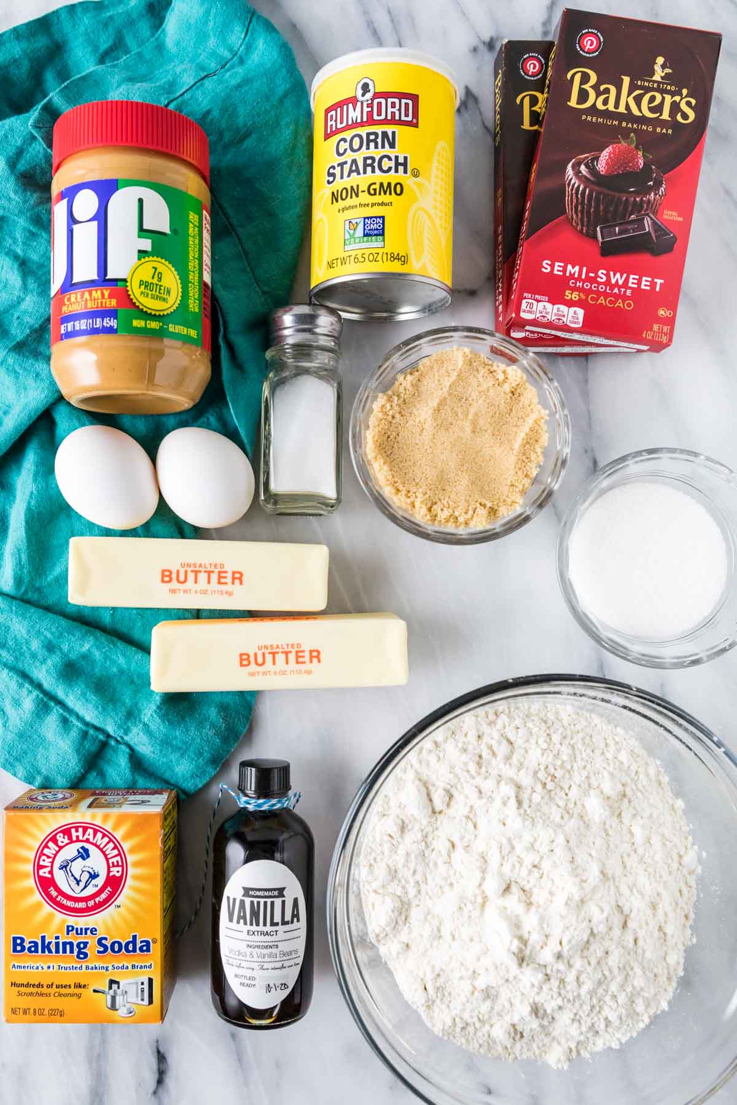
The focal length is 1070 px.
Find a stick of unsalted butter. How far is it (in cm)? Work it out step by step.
Position in the image: (194, 573)
Edges: (71, 570), (325, 577)
Apparent size = √((325 - 71)² + (577 - 570)²) = 254 px
True size ≈ 11.9 cm
Depth = focal length × true size / apparent size = 1070 × 11.9 / 254 = 50.1 cm
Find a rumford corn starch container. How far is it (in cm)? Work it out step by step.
Position in the image: (384, 183)
Edges: (379, 318), (386, 49)
Apparent size = √((386 - 379)² + (318 - 49)²) = 269 px
True size ≈ 12.2 cm
Depth = focal length × true size / apparent size = 1070 × 12.2 / 269 = 48.5 cm
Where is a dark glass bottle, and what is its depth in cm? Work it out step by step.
Position in the image: (262, 907)
Edges: (262, 1027), (264, 759)
Apparent size = √((264 - 262)² + (1027 - 759)²) = 268 px
True size ≈ 12.4 cm
Depth = focal length × true size / apparent size = 1070 × 12.4 / 268 = 49.5 cm
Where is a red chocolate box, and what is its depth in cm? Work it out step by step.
Position in the image: (615, 182)
Edges: (584, 341), (644, 22)
Apparent size = √((644 - 584)² + (341 - 22)²) = 325 px
True size ≈ 15.1 cm
Depth = focal length × true size / apparent size = 1070 × 15.1 / 325 = 49.7 cm
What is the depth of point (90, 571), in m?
0.495
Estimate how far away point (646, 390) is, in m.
0.555
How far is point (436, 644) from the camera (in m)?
0.544
